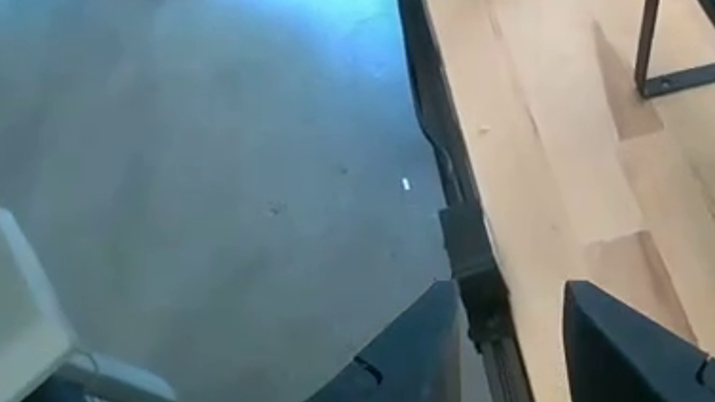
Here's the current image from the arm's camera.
Input: When you look at this picture and think about how far things are from the camera, which would you say is nearer, the point at x=509, y=200 or the point at x=217, y=33? Use a full sentence.
Output: In this photo, of the point at x=509, y=200 and the point at x=217, y=33, the one closer to the camera is the point at x=509, y=200.
Input: Let me know the depth of the point at x=275, y=298. Use a full sentence.
Output: Looking through the camera, the point at x=275, y=298 is about 1.39 meters away.
Input: The point at x=19, y=23 or the point at x=598, y=294: which one is farther away from the camera? Use a full sentence.
Output: Ranking the point at x=19, y=23 and the point at x=598, y=294 by depth, the farther comes out as the point at x=19, y=23.
Input: what's the real distance the point at x=217, y=33 to the point at x=598, y=294
Use a full sentence.
Output: The point at x=598, y=294 lies at a distance from the point at x=217, y=33 of about 1.98 meters.
Input: Give the depth of the point at x=558, y=300 relative to the camera. Use a full sentence.
Output: In this image, the depth of the point at x=558, y=300 is roughly 0.34 meters.
